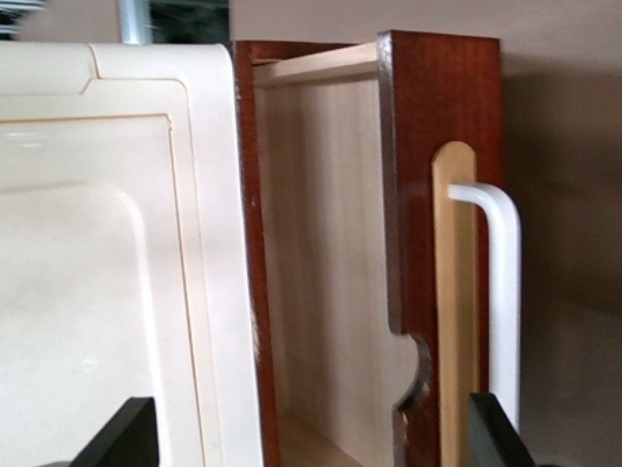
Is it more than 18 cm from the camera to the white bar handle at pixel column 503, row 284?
Yes

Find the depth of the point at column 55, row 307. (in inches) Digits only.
11.3

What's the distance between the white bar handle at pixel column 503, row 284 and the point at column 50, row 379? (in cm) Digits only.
24.0

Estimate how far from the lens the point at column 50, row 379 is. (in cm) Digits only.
29.4

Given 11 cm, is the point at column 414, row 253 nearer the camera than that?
No

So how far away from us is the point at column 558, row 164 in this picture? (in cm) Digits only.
35.7

